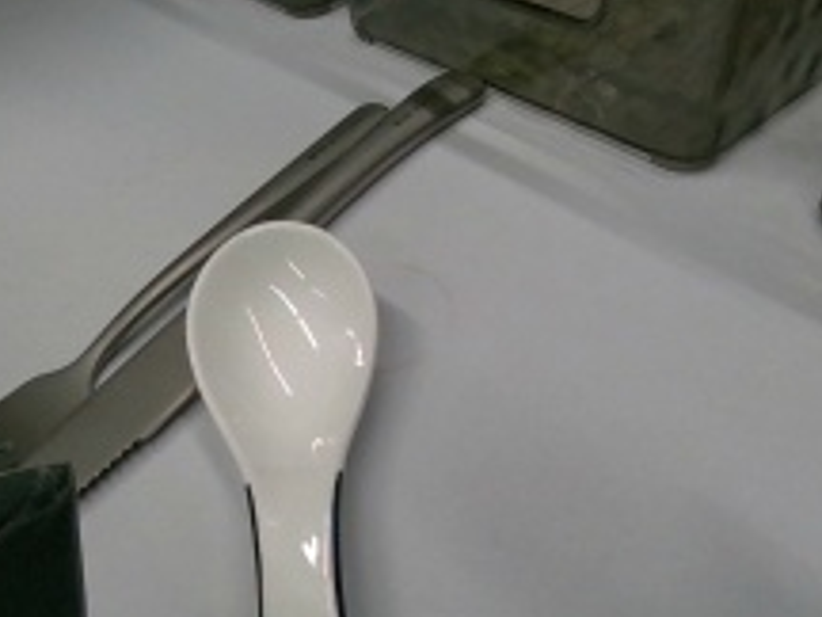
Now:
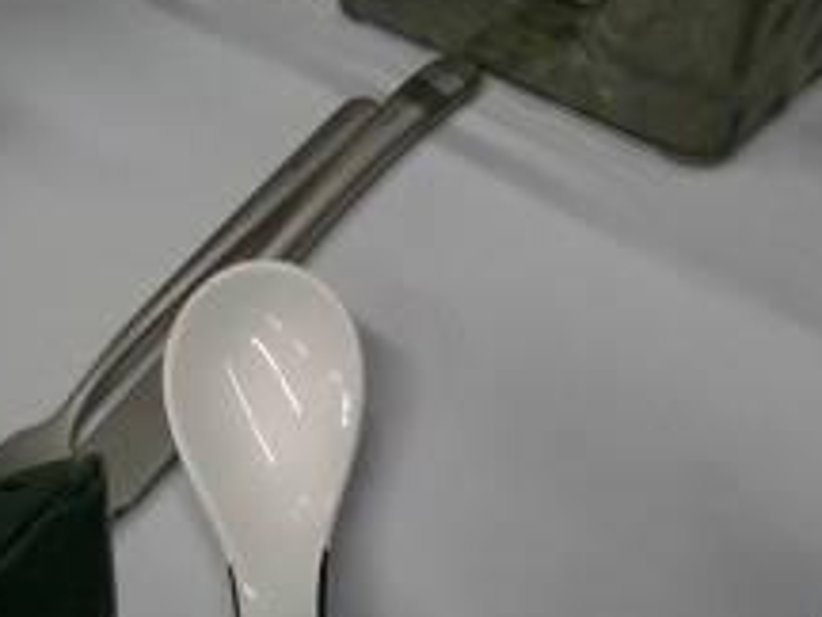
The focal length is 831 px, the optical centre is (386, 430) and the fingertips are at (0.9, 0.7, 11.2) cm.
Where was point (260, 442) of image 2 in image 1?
[278, 377]
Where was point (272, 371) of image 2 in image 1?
[291, 314]
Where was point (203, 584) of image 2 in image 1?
[219, 509]
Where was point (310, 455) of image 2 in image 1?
[326, 389]
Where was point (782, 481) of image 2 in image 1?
[765, 434]
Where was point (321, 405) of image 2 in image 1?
[338, 346]
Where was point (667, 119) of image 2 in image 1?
[657, 130]
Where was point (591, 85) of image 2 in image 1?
[587, 99]
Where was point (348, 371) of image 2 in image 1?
[363, 319]
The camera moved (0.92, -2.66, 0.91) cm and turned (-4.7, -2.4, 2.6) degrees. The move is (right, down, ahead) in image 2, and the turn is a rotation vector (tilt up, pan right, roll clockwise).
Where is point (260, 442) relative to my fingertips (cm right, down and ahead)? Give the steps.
Same point in image 1: (278, 377)
Lens distortion: small
Corrected for the turn = (278, 377) rotated by (4.7, 2.4, -2.6) degrees = (309, 313)
Disparity in y = 313 - 442 = -129 px
Pixels from centre = 313 - 430 = -117 px
Depth = (focal length × move down - pixels from centre × move ahead) / disparity = (831 × (-2.66) - (-117) × 0.91) / (-129) = (-2210.46 - (-106.47)) / (-129) = -2103.99 / (-129) = 16.3 cm
Right of the camera = (x - centre x) × depth / focal length = (260 - 386) × 16.3 / 831 = -2.5 cm
Down from the camera = (y - centre y) × depth / focal length = (442 - 430) × 16.3 / 831 = 0.2 cm
From the fingertips = (right, down, depth) - fingertips = (-2.5, 0.2, 16.3) - (0.9, 0.7, 11.2) = (-3.4, -0.5, 5.1) cm
Would closing now pinch that exact spot? no
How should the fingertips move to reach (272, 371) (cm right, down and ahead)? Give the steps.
Same point in image 1: (291, 314)
Lens distortion: small
Corrected for the turn = (291, 314) rotated by (4.7, 2.4, -2.6) degrees = (318, 248)
Disparity in y = 248 - 371 = -123 px
Pixels from centre = 248 - 430 = -182 px
Depth = (focal length × move down - pixels from centre × move ahead) / disparity = (831 × (-2.66) - (-182) × 0.91) / (-123) = (-2210.46 - (-165.62)) / (-123) = -2044.84 / (-123) = 16.6 cm
Right of the camera = (x - centre x) × depth / focal length = (272 - 386) × 16.6 / 831 = -2.3 cm
Down from the camera = (y - centre y) × depth / focal length = (371 - 430) × 16.6 / 831 = -1.2 cm
From the fingertips = (right, down, depth) - fingertips = (-2.3, -1.2, 16.6) - (0.9, 0.7, 11.2) = (-3.2, -1.9, 5.4) cm
Would closing now pinch that exact spot? no
